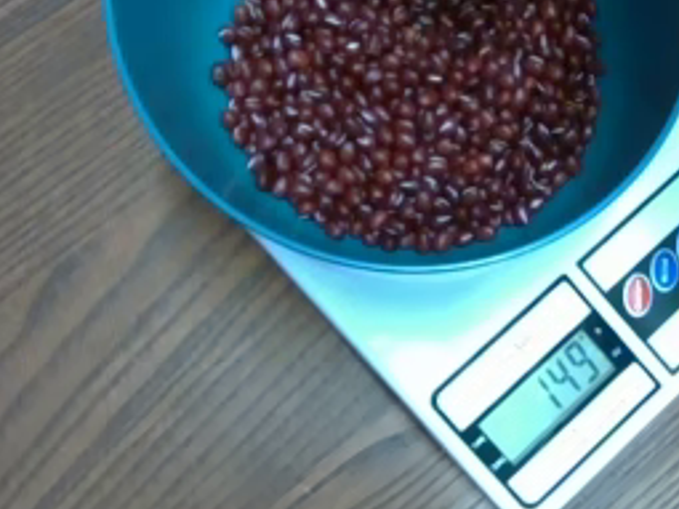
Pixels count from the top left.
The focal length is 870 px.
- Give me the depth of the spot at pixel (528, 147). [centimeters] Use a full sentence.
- Relative to the camera, the spot at pixel (528, 147) sits at a depth of 28.8 cm.
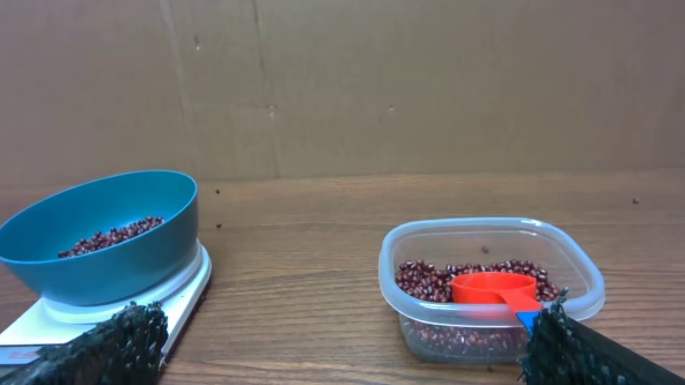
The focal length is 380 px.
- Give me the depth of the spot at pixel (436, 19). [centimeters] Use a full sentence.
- Relative to the camera, the spot at pixel (436, 19) sits at a depth of 52.2 cm.
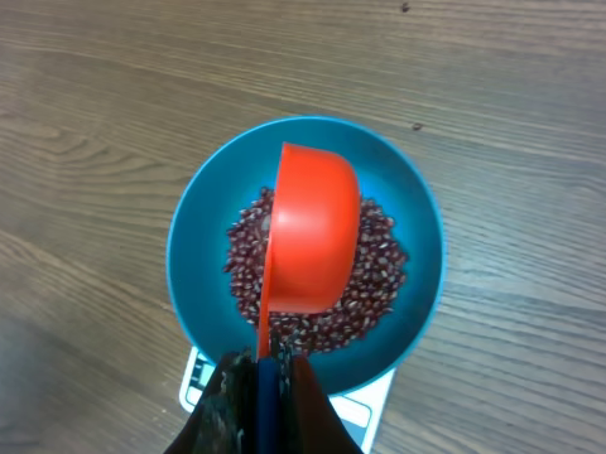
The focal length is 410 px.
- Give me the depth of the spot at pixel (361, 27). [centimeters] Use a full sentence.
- Relative to the camera, the spot at pixel (361, 27) sits at a depth of 37.0 cm.
